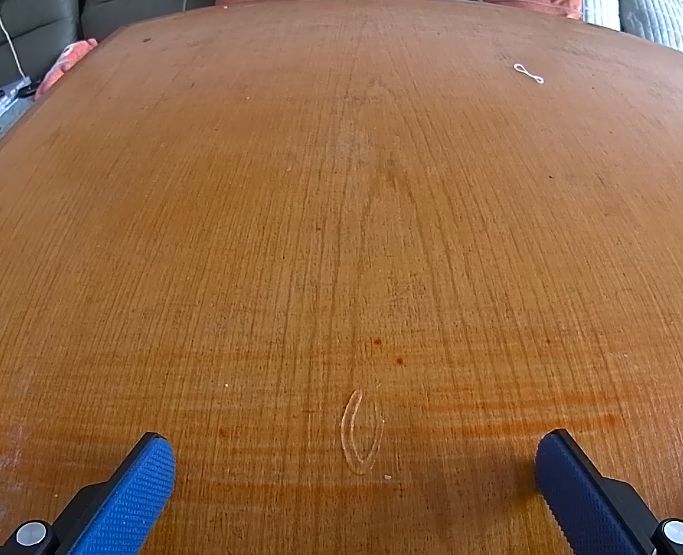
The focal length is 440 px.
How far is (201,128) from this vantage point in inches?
8.92

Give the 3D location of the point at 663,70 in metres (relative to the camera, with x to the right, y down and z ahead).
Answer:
(0.330, -0.230, 0.338)

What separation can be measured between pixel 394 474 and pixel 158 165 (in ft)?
0.594

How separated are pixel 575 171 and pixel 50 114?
1.172 feet

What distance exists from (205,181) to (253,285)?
0.229 feet

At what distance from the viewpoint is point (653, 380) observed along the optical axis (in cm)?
12.1

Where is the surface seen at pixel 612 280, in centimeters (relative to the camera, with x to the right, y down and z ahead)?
(10.5, -0.1, 15.0)

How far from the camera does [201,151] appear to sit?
8.31 inches

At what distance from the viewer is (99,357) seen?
0.439ft

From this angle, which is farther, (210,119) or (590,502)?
(210,119)

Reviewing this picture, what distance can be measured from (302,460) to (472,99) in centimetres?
22.1

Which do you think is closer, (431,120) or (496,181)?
(496,181)

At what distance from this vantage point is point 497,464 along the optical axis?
0.108 metres

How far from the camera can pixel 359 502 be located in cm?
10.3

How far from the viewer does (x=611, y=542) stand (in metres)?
0.063

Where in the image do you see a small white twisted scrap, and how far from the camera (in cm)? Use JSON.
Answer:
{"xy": [523, 70], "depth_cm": 28.1}

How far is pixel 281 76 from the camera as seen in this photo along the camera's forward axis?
10.51 inches

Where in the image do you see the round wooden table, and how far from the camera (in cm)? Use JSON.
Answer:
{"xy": [284, 192], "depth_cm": 18.5}

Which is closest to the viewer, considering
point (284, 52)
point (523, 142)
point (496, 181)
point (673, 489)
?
point (673, 489)
